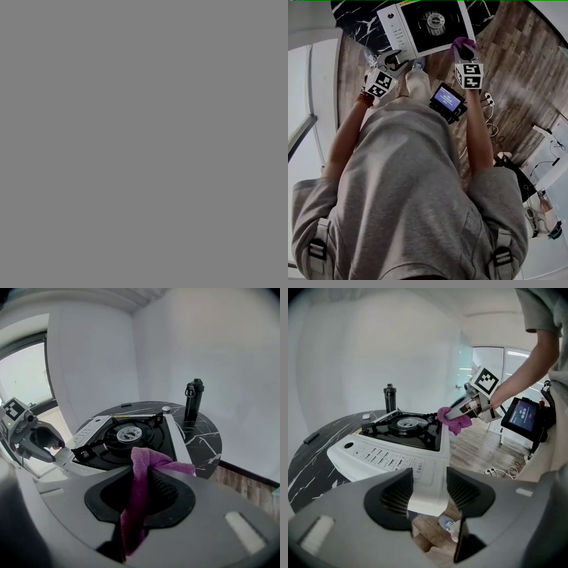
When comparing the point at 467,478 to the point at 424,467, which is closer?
the point at 467,478

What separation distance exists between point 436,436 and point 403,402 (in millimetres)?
1011

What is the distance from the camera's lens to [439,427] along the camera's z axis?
25.0 centimetres

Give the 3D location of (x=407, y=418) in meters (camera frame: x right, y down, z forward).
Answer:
(-0.076, -0.036, 0.300)

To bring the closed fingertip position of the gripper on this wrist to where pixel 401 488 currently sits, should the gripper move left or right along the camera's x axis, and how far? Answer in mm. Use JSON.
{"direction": "left", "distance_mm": 40}

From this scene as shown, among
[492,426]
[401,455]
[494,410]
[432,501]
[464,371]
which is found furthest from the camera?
[492,426]

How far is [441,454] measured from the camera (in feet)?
0.48

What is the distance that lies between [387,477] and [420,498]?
0.05m

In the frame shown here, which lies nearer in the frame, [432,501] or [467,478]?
[467,478]

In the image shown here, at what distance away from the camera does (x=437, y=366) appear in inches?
46.37

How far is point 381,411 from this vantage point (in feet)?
2.09

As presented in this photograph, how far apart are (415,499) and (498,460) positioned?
168.9 centimetres

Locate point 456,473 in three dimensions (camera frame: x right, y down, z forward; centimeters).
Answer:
(3.4, 5.5, 9.0)

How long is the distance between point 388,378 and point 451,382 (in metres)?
1.26

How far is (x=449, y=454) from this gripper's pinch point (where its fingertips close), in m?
0.05

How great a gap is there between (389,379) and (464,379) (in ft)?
5.86

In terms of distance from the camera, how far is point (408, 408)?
1168 millimetres

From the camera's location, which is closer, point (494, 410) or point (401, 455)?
point (401, 455)

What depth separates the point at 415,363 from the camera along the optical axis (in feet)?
3.07

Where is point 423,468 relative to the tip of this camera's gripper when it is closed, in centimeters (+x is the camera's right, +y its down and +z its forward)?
(-1.7, 0.7, 0.7)

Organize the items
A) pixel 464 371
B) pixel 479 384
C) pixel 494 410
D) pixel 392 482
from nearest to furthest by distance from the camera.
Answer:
pixel 392 482
pixel 479 384
pixel 494 410
pixel 464 371

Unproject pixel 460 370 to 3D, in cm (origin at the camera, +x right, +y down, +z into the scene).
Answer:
(71.9, -131.2, 157.8)

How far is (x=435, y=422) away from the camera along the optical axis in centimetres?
28.7

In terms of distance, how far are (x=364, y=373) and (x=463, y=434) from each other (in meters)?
2.04

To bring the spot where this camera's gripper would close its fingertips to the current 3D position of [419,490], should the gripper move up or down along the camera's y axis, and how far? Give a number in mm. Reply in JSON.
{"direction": "down", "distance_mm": 24}

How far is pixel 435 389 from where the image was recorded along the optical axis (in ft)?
4.46

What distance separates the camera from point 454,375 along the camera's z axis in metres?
1.52
